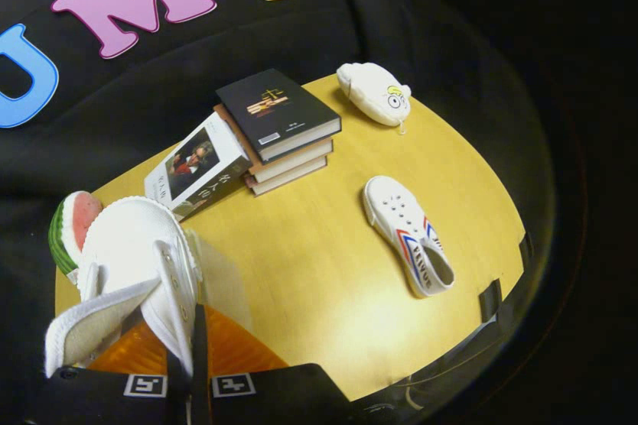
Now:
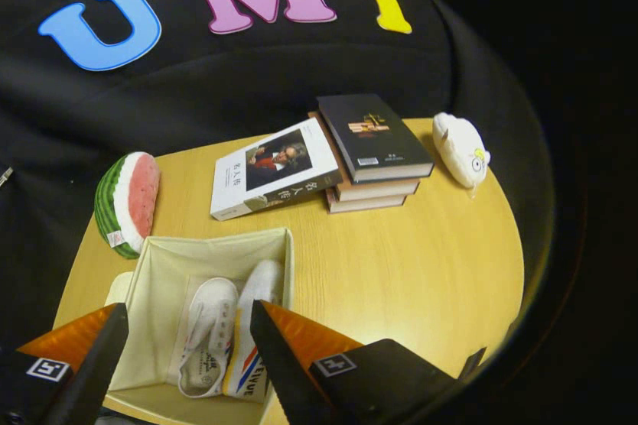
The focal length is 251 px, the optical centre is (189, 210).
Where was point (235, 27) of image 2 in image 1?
[124, 47]
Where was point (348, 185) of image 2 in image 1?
[260, 166]
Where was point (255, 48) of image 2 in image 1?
[149, 60]
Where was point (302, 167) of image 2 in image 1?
[212, 164]
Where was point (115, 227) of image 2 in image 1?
[72, 266]
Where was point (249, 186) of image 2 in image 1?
[173, 195]
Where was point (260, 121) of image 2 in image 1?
[181, 126]
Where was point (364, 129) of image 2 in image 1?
[263, 107]
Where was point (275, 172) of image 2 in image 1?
[191, 175]
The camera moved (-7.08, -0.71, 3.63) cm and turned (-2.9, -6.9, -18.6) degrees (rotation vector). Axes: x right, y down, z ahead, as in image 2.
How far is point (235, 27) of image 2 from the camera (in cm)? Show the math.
Same point in image 1: (124, 47)
Lens distortion: too large to triangulate
Estimated depth ≈ 45.5 cm
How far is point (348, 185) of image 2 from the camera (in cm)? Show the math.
Same point in image 1: (260, 166)
Lens distortion: too large to triangulate
Estimated depth ≈ 36.3 cm
